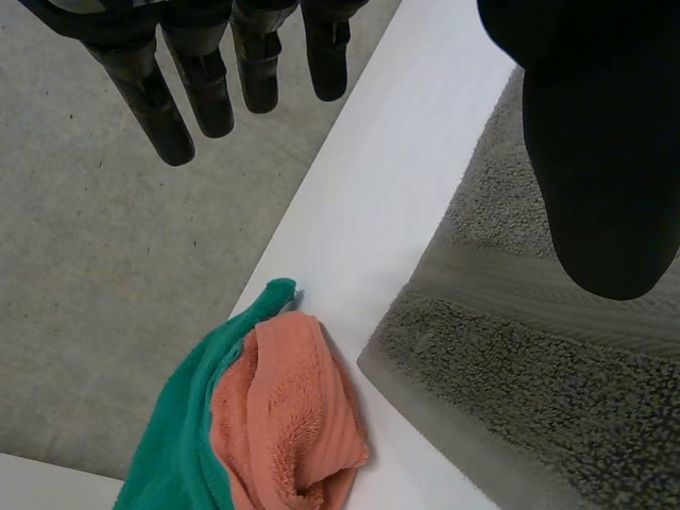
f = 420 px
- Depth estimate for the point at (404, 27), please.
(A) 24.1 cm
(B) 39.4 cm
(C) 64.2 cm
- C
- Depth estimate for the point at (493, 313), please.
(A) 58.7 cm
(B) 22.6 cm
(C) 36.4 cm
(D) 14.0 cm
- B
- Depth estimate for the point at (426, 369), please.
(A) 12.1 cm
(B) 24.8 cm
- B
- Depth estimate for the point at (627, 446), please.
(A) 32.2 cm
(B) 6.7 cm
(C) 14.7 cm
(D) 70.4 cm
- C
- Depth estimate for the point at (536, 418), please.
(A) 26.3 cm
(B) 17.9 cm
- B
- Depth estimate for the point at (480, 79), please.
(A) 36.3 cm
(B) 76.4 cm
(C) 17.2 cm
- A
